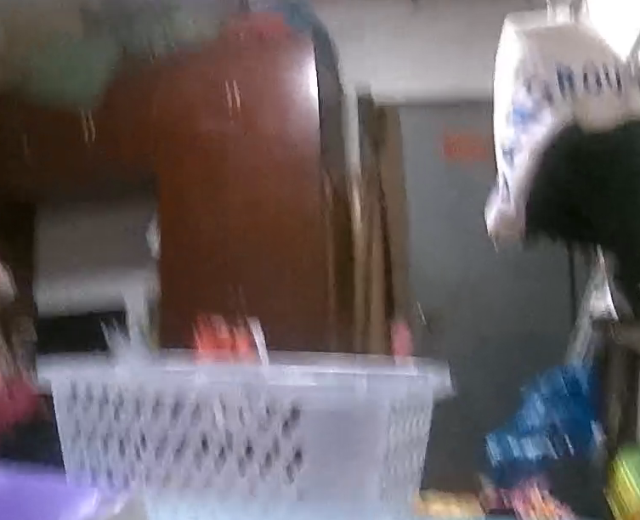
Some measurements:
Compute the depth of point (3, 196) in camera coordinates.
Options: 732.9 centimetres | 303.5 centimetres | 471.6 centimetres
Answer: 303.5 centimetres
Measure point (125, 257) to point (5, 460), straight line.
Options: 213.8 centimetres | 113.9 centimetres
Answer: 213.8 centimetres
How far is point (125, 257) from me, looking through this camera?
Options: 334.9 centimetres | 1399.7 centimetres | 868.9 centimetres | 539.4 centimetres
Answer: 334.9 centimetres
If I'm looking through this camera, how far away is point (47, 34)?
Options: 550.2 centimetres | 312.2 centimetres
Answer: 312.2 centimetres
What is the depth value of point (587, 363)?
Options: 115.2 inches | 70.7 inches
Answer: 70.7 inches
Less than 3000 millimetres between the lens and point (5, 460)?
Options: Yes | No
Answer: Yes
